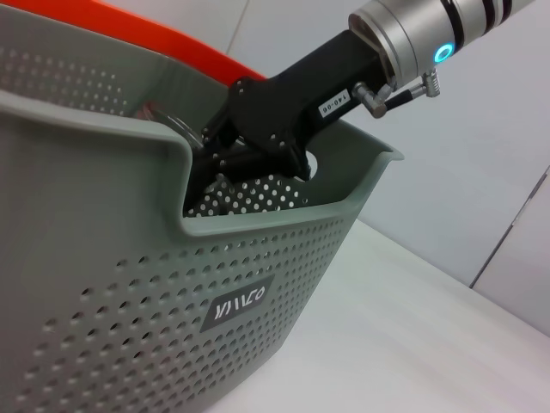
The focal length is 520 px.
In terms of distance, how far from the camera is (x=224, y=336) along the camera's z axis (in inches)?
11.15

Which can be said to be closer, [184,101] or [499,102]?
[184,101]

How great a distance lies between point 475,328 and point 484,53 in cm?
43.9

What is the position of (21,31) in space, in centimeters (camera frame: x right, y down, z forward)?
(-17.5, -12.6, 37.4)

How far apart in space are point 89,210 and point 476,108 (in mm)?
824

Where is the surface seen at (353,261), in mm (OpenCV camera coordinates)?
(118, 73, 736)

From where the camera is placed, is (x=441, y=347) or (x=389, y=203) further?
(x=389, y=203)

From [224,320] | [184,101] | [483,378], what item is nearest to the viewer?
[224,320]

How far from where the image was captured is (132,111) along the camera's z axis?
1.600 feet

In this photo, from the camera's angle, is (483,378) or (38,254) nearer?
(38,254)

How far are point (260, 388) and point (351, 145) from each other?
20.2 cm

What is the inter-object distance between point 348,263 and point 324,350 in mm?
249

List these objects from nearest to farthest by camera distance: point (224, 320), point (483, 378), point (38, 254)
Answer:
point (38, 254) < point (224, 320) < point (483, 378)

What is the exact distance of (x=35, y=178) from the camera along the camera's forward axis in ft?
0.452

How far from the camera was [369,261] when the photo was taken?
0.768 m

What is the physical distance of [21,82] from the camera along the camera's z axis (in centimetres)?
39.3

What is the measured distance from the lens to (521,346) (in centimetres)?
72.3

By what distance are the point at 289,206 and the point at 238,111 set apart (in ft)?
0.427

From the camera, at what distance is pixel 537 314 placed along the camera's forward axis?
0.837 m

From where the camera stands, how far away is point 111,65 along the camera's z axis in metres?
0.446

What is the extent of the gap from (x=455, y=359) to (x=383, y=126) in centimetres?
47.0

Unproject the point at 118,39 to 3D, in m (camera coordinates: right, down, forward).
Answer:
(-0.125, -0.142, 0.438)

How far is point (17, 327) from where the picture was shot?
16.2cm
